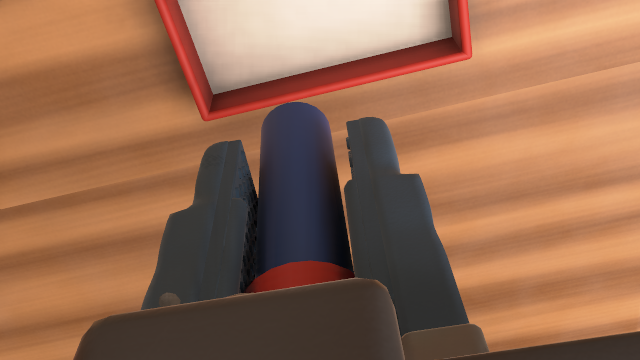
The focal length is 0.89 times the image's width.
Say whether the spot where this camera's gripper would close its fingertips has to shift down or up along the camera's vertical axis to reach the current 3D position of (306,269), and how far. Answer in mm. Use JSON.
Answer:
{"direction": "down", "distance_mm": 19}

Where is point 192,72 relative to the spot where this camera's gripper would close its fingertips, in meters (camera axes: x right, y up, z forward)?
(-0.057, 0.050, 0.120)

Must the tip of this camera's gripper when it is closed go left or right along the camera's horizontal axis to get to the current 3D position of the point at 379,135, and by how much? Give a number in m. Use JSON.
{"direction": "right", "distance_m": 0.019}

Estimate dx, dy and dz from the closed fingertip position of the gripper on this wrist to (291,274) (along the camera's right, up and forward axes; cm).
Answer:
(-0.1, -2.0, -5.1)

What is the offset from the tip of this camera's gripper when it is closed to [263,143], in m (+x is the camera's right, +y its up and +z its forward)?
(-0.012, 0.008, 0.006)

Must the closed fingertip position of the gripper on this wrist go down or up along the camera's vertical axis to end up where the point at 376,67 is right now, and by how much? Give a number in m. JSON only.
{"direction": "up", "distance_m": 0.055}

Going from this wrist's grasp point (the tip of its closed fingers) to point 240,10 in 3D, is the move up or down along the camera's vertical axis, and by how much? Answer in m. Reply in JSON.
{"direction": "up", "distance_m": 0.082}

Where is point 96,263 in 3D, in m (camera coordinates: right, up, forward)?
(-0.148, -0.055, 0.376)

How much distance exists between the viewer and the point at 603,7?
0.295 meters

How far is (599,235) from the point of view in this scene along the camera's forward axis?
0.384 m

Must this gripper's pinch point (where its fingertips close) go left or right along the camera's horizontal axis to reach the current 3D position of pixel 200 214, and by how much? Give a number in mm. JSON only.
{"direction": "left", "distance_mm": 21}

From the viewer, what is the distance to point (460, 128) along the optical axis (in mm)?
332

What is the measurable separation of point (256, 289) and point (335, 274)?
0.051ft

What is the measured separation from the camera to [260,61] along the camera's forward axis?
29.8cm

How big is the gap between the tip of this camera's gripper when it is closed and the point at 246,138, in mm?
176

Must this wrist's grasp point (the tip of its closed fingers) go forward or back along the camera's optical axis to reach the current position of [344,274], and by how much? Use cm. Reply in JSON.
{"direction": "back", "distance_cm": 4.8}

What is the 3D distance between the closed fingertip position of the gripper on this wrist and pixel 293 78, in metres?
0.151

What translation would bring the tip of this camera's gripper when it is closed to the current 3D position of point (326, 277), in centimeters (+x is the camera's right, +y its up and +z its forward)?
(0.6, -2.0, -5.1)
